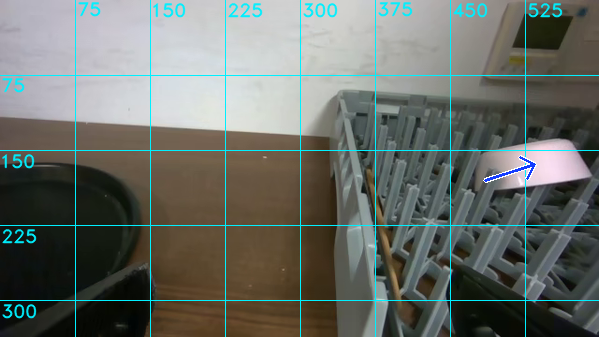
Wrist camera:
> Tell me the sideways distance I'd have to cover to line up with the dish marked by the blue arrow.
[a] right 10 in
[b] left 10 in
a
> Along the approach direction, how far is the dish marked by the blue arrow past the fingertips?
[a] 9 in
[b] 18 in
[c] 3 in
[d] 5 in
a
